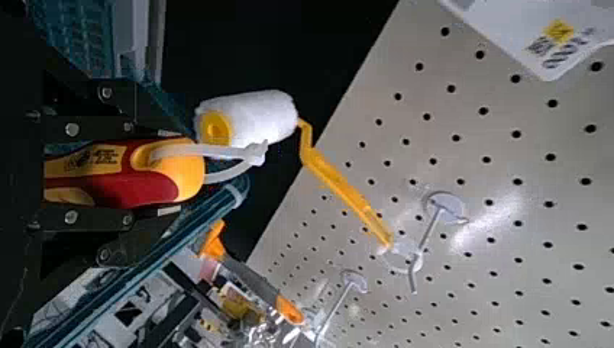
Question: Can you tell me whether the spot at pixel (x=562, y=177) or the spot at pixel (x=93, y=151) is closer to the camera?
Answer: the spot at pixel (x=93, y=151)

Question: Looking at this photo, what's the depth of the spot at pixel (x=383, y=203) (centimeters)?
Answer: approx. 32.3 cm

Question: What distance is the spot at pixel (x=513, y=141) from the camera at (centimeters)?
Answer: approx. 23.5 cm

Question: Is the camera closer to the spot at pixel (x=568, y=258) than to the spot at pixel (x=271, y=167)? (yes/no)
Answer: yes

Question: Compute the depth of the spot at pixel (x=432, y=86) in camera coordinates. Use centimeters.
Answer: approx. 24.4 cm

